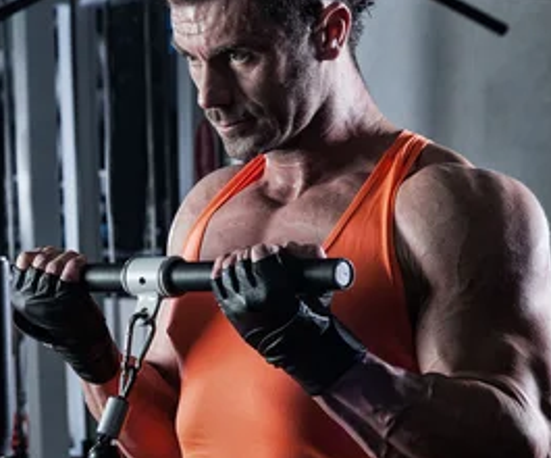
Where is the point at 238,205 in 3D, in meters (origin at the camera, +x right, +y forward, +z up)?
(-0.04, 1.87, 0.03)

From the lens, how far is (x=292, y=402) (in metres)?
1.63

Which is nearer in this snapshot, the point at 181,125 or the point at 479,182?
the point at 479,182

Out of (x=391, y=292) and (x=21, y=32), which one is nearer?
(x=391, y=292)

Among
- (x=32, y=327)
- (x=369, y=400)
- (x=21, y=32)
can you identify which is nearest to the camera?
(x=369, y=400)

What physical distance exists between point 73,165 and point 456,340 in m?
2.85

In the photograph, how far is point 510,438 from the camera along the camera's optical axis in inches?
59.6

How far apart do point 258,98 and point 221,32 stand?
0.08 m

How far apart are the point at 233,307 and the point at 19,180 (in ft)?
9.04

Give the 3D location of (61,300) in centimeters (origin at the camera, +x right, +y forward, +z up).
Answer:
(-23, 174, -8)

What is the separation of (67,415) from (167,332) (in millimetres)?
2470

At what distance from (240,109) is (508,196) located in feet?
0.94

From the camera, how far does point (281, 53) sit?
1.69 meters

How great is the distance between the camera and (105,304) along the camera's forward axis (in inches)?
201

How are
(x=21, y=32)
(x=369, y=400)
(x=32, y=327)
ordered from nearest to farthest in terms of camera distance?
(x=369, y=400) < (x=32, y=327) < (x=21, y=32)

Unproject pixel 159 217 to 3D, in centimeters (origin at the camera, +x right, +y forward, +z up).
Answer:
(-33, 464, 3)

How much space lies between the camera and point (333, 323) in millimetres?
1468

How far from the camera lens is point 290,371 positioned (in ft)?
4.85

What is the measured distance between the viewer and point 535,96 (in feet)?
16.5

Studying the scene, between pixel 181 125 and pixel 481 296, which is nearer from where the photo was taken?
pixel 481 296

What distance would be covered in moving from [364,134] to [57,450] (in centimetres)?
257

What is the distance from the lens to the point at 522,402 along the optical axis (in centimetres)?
154

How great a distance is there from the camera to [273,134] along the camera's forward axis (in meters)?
1.71
